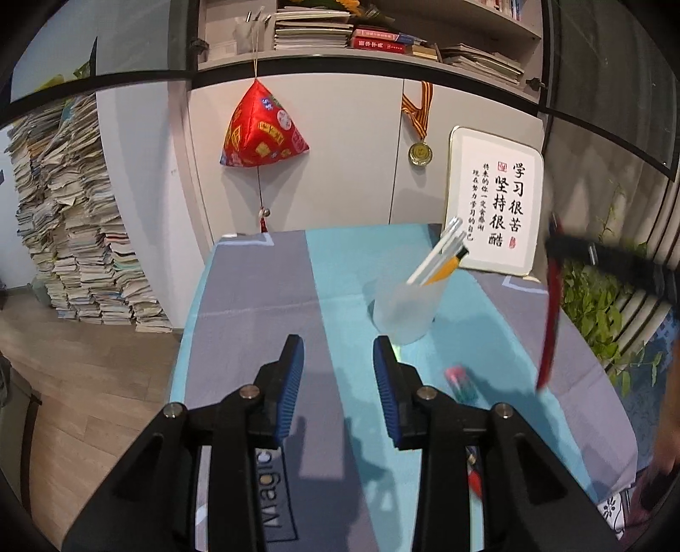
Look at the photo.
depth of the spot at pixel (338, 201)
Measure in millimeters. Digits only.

679

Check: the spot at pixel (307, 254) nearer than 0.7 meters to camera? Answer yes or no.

yes

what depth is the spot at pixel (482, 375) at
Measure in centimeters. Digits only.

25.6

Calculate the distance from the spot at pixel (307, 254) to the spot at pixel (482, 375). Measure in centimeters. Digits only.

31.5

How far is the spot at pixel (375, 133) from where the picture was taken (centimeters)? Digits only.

56.9

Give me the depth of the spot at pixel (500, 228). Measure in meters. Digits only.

0.380

